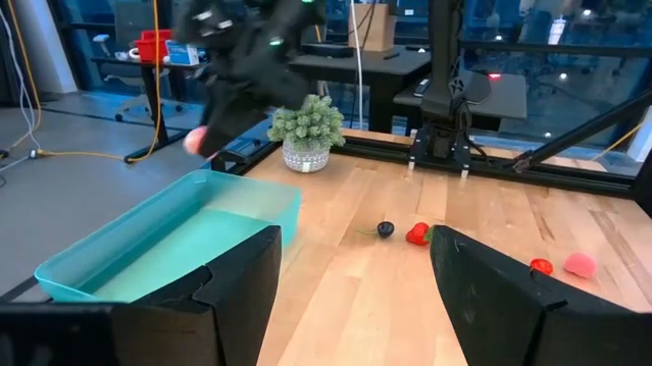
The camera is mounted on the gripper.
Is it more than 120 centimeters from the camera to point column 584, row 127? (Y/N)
N
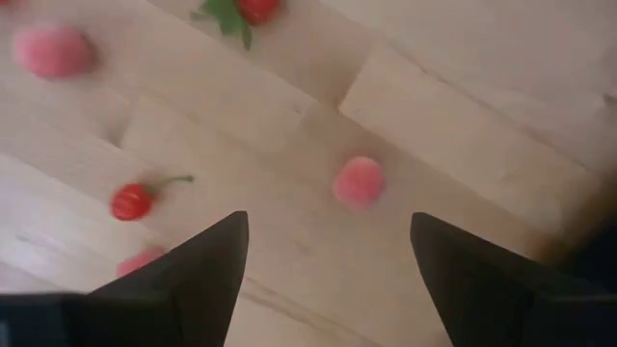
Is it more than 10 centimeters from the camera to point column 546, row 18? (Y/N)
Y
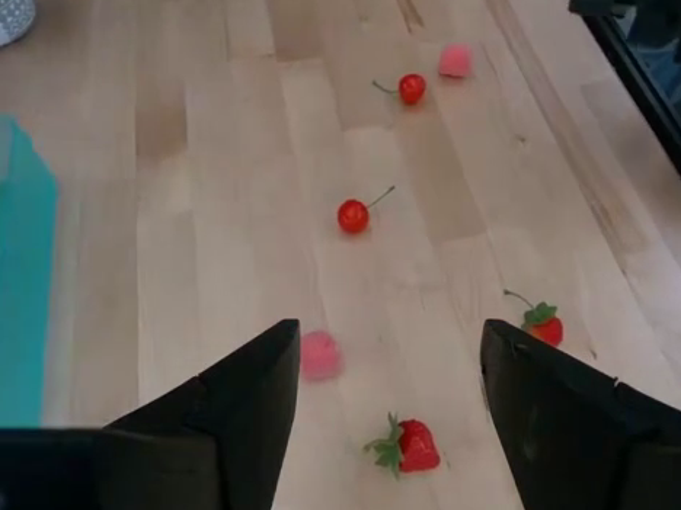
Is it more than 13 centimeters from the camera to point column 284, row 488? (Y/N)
Y
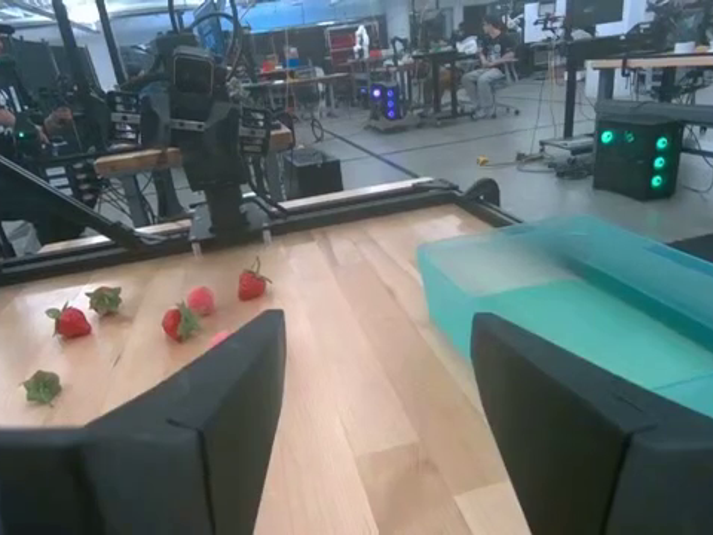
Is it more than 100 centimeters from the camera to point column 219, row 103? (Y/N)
N
